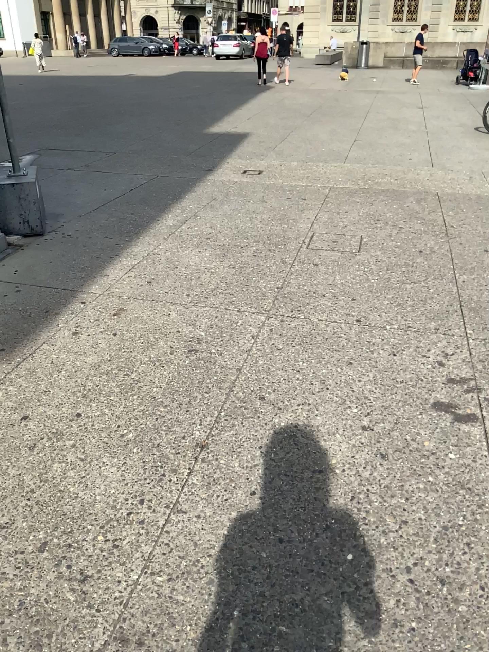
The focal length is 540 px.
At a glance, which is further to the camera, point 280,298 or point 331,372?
point 280,298

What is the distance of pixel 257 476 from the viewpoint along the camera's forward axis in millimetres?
2076

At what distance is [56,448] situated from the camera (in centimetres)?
221

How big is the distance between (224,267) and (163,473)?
2.04m

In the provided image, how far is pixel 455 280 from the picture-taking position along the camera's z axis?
3.64 m

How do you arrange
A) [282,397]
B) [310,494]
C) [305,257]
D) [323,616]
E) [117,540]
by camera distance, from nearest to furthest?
[323,616]
[117,540]
[310,494]
[282,397]
[305,257]

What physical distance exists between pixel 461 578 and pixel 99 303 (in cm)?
250

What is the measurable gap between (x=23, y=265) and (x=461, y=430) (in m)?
3.17

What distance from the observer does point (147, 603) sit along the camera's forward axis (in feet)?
5.27

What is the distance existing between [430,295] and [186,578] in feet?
7.96

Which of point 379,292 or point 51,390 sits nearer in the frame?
point 51,390

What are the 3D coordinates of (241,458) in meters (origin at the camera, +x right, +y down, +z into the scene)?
(-0.01, 0.56, 2.16)

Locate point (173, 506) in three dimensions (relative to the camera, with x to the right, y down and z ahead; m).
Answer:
(-0.25, 0.67, 1.94)

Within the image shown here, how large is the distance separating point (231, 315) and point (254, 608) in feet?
6.06

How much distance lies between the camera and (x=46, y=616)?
5.19 ft

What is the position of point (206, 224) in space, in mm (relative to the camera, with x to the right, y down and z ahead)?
(-322, -822, 4691)

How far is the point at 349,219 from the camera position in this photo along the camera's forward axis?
15.7 ft

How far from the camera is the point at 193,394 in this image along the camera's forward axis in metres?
2.53

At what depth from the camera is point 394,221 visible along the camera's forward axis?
15.4 feet

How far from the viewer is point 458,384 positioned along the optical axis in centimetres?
257

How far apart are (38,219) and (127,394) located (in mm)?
2517

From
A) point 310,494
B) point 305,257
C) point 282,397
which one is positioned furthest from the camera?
point 305,257

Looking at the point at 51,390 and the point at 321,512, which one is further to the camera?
the point at 51,390
